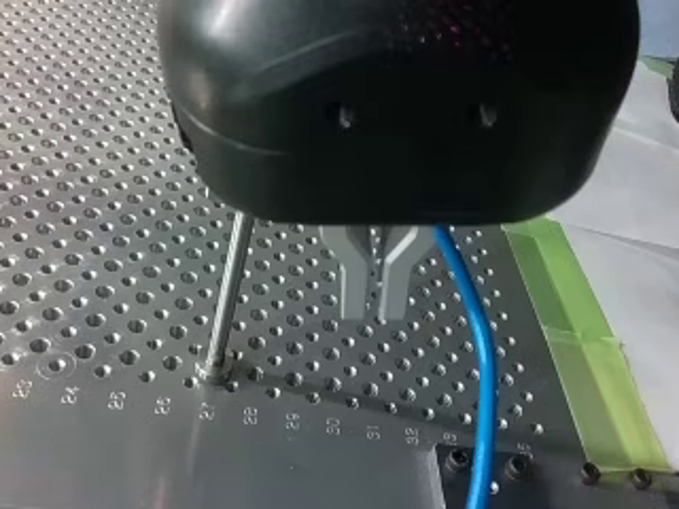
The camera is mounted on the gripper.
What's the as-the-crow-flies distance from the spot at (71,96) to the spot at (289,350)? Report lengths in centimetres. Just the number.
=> 26.1
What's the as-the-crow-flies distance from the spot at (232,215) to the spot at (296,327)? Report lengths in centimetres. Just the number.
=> 9.8
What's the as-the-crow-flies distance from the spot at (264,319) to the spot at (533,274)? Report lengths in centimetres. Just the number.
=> 19.7
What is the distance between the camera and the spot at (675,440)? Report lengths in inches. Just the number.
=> 14.1
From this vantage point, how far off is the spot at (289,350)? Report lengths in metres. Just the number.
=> 0.333
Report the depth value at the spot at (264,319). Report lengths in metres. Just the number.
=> 0.346
